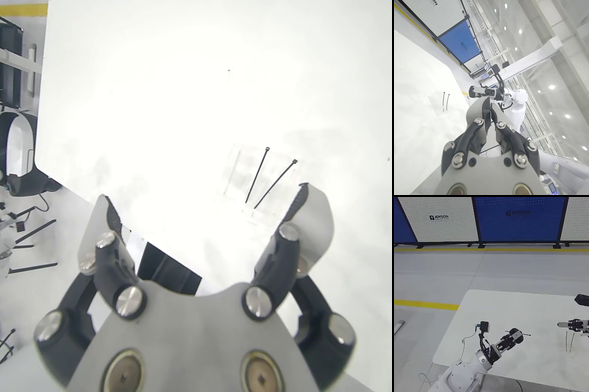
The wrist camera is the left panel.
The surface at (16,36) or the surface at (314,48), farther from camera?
the surface at (16,36)

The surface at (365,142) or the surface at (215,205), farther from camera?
the surface at (215,205)

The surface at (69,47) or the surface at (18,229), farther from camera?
the surface at (18,229)

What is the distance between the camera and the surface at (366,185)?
189mm

